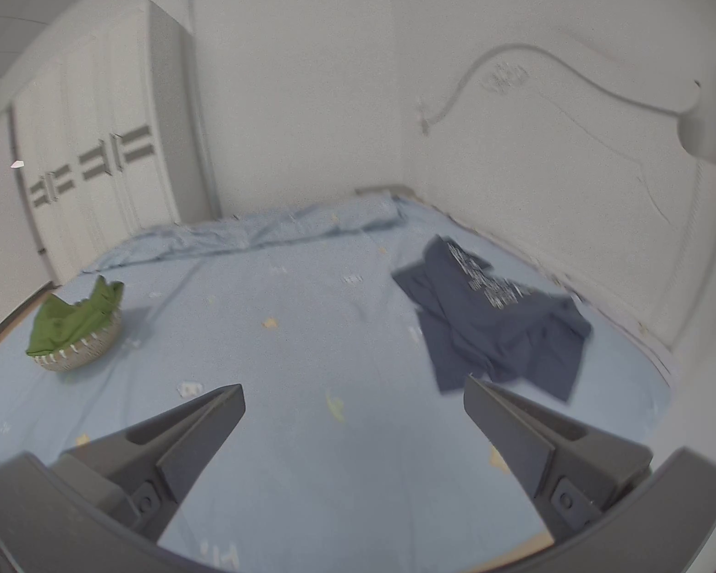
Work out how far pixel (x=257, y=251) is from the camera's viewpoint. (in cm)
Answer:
81.9
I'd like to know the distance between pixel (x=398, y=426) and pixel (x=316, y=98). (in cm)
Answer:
194.4
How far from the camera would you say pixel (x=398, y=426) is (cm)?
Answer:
28.2
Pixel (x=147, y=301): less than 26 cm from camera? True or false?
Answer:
False
